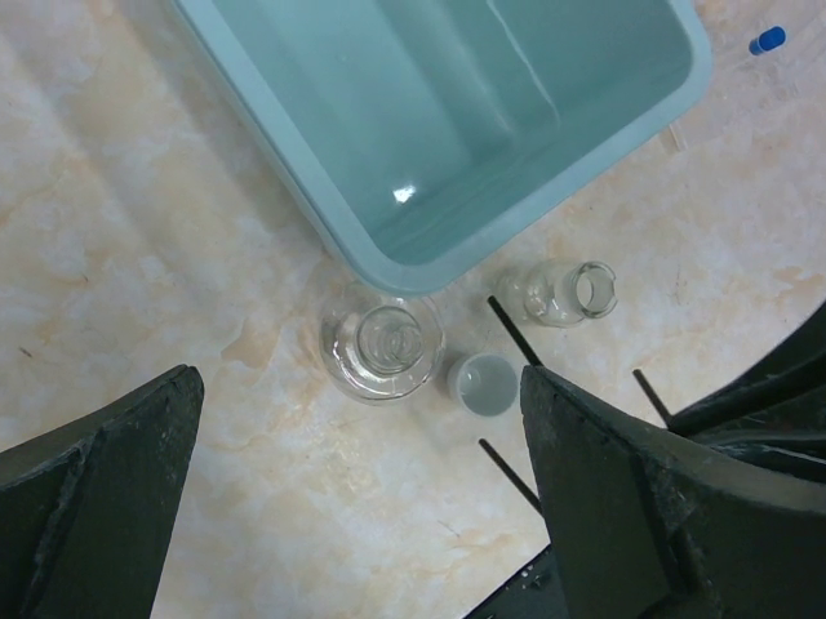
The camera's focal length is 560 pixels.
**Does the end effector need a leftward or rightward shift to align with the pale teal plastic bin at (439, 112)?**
right

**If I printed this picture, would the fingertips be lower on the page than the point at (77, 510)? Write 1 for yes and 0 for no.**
0

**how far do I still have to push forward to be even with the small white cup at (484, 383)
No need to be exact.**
12 centimeters

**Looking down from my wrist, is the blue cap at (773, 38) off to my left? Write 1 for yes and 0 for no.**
0

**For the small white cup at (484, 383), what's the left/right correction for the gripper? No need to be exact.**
8 centimeters to the right

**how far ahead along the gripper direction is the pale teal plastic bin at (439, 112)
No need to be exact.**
28 centimeters

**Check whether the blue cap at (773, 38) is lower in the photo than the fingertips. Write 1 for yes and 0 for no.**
0

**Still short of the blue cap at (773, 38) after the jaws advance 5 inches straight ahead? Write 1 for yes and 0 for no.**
1

